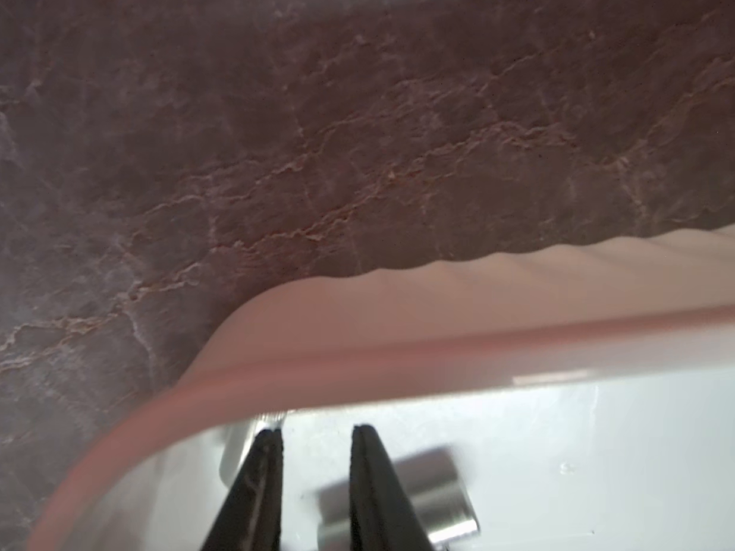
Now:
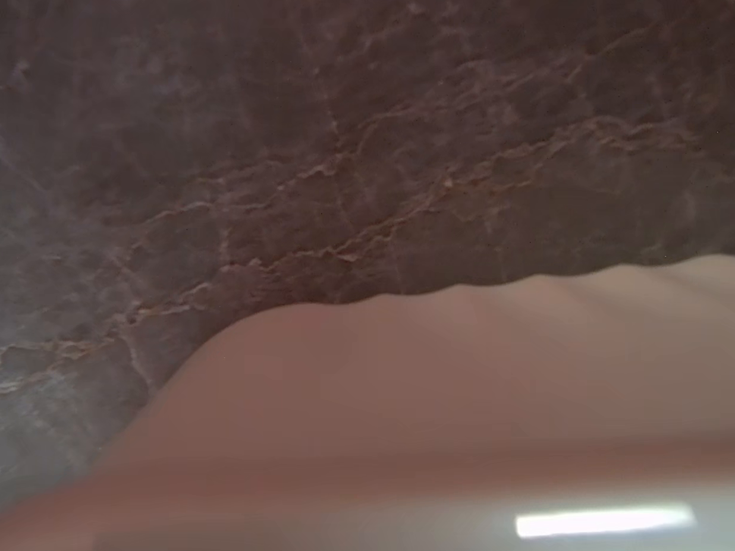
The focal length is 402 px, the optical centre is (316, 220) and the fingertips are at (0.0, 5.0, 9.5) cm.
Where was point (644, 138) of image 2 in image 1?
[536, 138]
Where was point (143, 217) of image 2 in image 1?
[143, 209]
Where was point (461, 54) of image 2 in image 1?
[397, 74]
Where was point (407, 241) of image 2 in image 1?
[360, 222]
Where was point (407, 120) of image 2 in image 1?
[358, 126]
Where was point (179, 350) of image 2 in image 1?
[175, 321]
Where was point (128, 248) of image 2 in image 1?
[129, 236]
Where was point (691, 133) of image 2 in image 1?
[570, 134]
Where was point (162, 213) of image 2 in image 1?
[159, 205]
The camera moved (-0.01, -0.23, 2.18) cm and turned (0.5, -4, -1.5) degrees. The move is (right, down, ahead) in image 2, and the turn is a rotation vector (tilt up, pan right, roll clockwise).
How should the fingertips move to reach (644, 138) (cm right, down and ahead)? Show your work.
Match in image 1: (536, 138)
Lens distortion: small
With the camera's turn undone = (536, 138) rotated by (-0.5, 4, 1.5) degrees = (576, 145)
Parallax in x = 576 − 644 = -68 px
Pixels from centre = 576 − 316 = 260 px
Depth = (focal length × move right − pixels from centre × move ahead) / parallax = (402 × (-0.01) − 260 × 2.18) / (-68) = (-4.02 − 566.8) / (-68) = -570.82 / (-68) = 8.4 cm
Right of the camera = (x − centre x) × depth / focal length = (644 − 316) × 8.4 / 402 = 6.9 cm
Down from the camera = (y − centre y) × depth / focal length = (138 − 220) × 8.4 / 402 = -1.7 cm
From the fingertips = (right, down, depth) − fingertips = (6.9, -1.7, 8.4) − (0.0, 5.0, 9.5) = (6.9, -6.7, -1.1) cm
Between the fingers? no
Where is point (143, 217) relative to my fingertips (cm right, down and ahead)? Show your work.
Match in image 1: (143, 209)
Lens distortion: small
With the camera's turn undone = (143, 209) rotated by (-0.5, 4, 1.5) degrees = (176, 209)
Parallax in x = 176 − 143 = 33 px
Pixels from centre = 176 − 316 = -140 px
Depth = (focal length × move right − pixels from centre × move ahead) / parallax = (402 × (-0.01) − (-140) × 2.18) / 33 = (-4.02 − (-305.2)) / 33 = 301.18 / 33 = 9.1 cm
Right of the camera = (x − centre x) × depth / focal length = (143 − 316) × 9.1 / 402 = -3.9 cm
Down from the camera = (y − centre y) × depth / focal length = (217 − 220) × 9.1 / 402 = -0.1 cm
From the fingertips = (right, down, depth) − fingertips = (-3.9, -0.1, 9.1) − (0.0, 5.0, 9.5) = (-3.9, -5.1, -0.4) cm
Between the fingers? no
